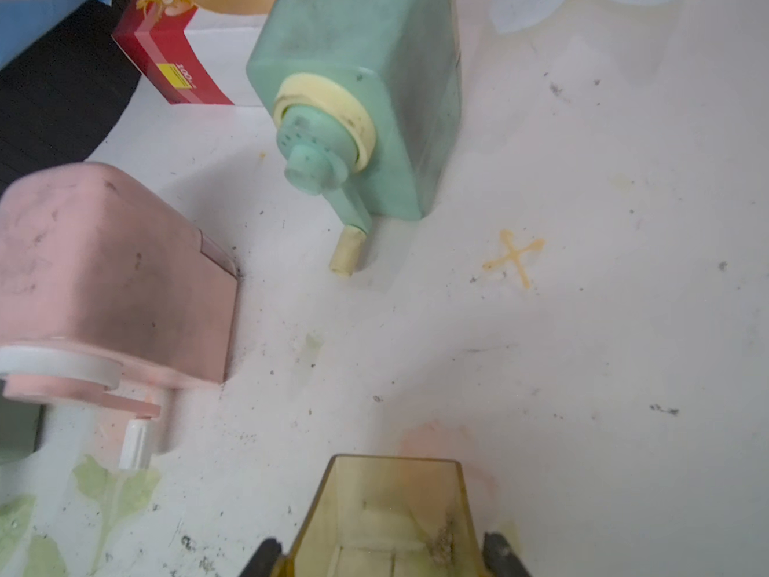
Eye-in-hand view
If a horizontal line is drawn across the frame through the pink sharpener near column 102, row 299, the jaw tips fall below it.
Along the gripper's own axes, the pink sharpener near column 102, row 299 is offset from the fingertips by 0.089 m to the left, 0.041 m up and 0.051 m forward.
